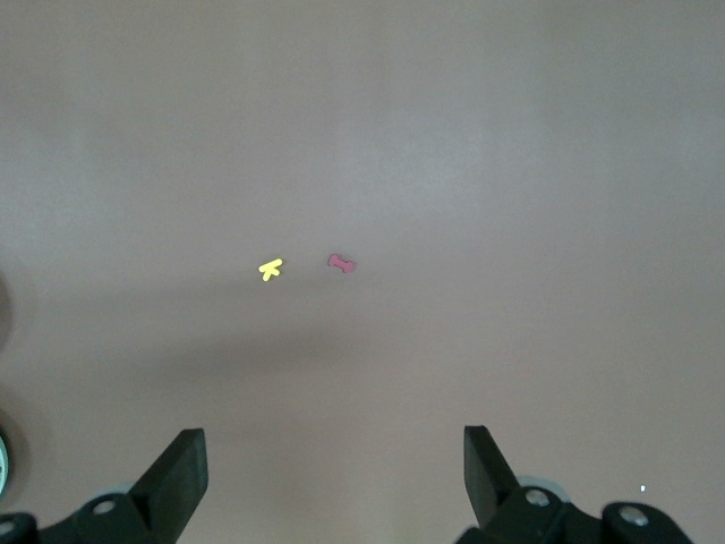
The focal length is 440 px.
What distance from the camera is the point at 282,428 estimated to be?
648 millimetres

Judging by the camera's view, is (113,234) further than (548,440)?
No

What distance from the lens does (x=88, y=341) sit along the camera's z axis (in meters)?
0.623

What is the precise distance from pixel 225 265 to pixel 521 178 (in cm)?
43.0

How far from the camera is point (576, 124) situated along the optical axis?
59.9 cm

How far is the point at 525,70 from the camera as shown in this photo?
1.928 ft

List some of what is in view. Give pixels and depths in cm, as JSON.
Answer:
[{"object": "yellow letter", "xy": [270, 271], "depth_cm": 61.3}]

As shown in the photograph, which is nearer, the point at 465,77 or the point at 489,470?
the point at 489,470

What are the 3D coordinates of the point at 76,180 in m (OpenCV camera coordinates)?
(-0.393, -0.127, 0.592)

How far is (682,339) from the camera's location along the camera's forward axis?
2.116 ft

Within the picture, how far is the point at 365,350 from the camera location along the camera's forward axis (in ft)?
2.083

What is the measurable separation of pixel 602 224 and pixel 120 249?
2.225 feet

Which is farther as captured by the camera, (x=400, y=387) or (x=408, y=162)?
(x=400, y=387)

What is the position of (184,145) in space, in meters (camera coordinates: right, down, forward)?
(-0.245, -0.173, 0.590)

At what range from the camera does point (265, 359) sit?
2.077 feet

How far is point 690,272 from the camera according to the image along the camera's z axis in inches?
24.85

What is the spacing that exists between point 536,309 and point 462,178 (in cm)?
21.8

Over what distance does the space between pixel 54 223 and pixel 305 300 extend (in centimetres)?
36.1
